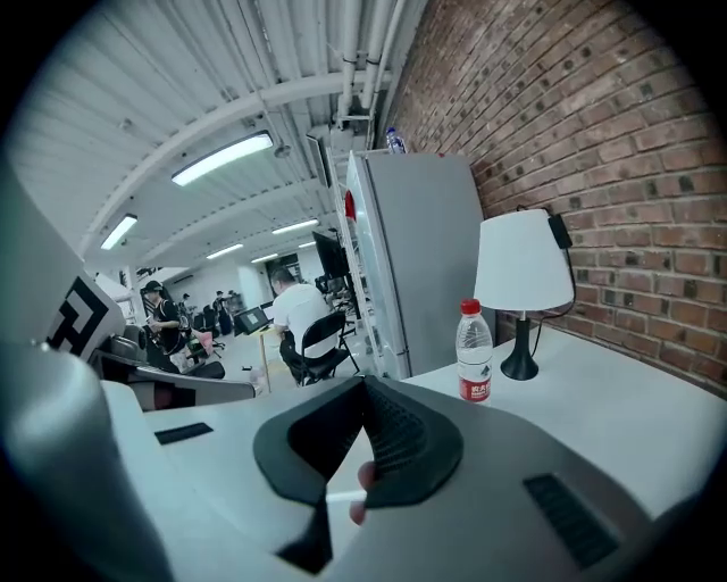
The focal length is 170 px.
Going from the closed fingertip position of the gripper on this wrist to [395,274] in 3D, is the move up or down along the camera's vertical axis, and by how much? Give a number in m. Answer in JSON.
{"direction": "up", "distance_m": 0.117}

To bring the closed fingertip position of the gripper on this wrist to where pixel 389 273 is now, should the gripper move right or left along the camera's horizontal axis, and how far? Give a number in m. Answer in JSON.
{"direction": "right", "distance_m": 0.100}

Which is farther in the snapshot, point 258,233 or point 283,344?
point 258,233

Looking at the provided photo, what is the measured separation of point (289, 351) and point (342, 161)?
156.8 centimetres

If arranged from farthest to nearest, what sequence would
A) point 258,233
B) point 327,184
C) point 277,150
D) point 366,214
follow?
1. point 258,233
2. point 327,184
3. point 277,150
4. point 366,214

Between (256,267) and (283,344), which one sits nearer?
(283,344)

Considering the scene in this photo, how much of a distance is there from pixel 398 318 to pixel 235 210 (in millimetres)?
3743

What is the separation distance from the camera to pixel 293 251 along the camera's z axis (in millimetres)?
3953

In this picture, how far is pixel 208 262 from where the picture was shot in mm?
3646

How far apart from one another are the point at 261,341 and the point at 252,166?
2422 mm

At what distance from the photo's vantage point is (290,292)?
4.108 ft

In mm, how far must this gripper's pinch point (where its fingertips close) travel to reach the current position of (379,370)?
1354

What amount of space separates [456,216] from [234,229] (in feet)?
15.205

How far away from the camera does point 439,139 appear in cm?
79.0

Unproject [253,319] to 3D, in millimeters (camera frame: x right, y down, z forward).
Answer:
(-1095, 280, 1538)

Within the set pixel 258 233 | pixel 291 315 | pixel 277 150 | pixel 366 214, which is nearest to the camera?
pixel 366 214

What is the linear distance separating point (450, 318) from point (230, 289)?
16.222ft

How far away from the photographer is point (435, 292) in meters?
0.655

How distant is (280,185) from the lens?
267.7 centimetres

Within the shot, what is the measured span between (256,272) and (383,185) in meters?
4.317

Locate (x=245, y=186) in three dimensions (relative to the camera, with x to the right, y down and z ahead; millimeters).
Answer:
(-2008, -1793, 2330)

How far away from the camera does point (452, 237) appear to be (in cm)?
63.9

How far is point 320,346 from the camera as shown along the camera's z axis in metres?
1.266

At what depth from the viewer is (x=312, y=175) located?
2.667 metres

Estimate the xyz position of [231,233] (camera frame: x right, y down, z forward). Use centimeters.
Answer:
(-332.6, -146.7, 357.6)

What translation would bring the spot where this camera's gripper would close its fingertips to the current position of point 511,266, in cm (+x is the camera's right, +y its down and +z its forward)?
(25.7, -9.6, 13.0)

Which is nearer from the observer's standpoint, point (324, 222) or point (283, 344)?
point (283, 344)
